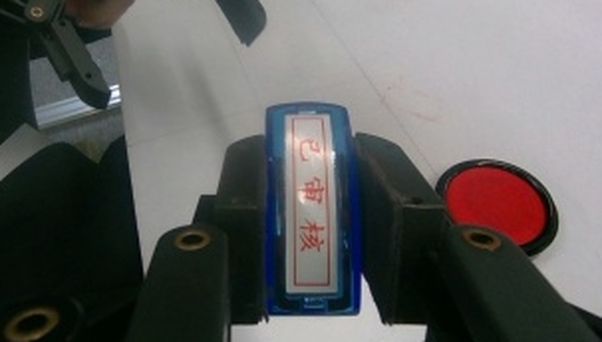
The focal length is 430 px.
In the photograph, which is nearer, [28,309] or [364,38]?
[28,309]

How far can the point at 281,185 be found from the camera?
0.09m

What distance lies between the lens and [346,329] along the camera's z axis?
23.9 centimetres

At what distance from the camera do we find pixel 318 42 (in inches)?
15.13

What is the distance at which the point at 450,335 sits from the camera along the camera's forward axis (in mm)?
73

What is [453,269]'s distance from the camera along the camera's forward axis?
7.0 centimetres

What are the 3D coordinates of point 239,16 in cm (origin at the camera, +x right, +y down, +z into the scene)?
(-3.6, -8.9, 24.4)

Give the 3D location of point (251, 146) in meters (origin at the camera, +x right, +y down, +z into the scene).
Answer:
(-0.012, -0.006, 0.105)

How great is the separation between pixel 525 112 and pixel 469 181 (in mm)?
92

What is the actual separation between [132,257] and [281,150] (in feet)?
0.75

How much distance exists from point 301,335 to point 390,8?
12.12 inches

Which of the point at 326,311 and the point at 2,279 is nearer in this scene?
the point at 326,311

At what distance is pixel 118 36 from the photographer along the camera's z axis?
40.3cm

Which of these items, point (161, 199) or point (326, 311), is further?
point (161, 199)

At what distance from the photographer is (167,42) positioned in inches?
15.52

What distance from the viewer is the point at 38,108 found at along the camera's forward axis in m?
1.33

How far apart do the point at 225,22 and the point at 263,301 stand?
372 millimetres

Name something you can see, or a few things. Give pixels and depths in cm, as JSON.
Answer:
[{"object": "blue stamp", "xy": [308, 207], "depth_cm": 9.3}]
